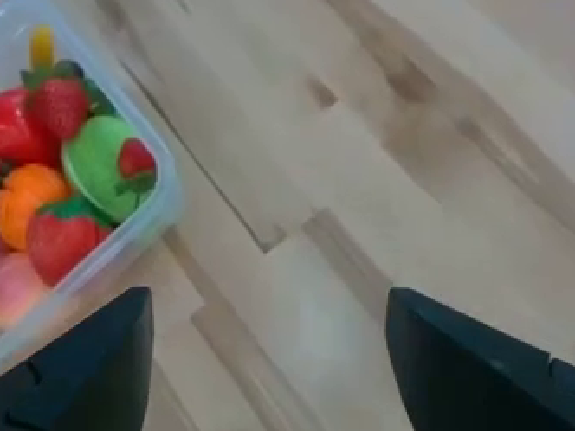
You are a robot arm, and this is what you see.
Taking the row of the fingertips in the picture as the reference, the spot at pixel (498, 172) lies above it.
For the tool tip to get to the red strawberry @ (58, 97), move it 0.11 m to the left, 0.01 m up and 0.21 m forward.
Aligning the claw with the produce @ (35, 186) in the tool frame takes 0.12 m to the left and 0.04 m down.
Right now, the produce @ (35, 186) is 0.24 m from the gripper tips.
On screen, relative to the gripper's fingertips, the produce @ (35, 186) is higher.
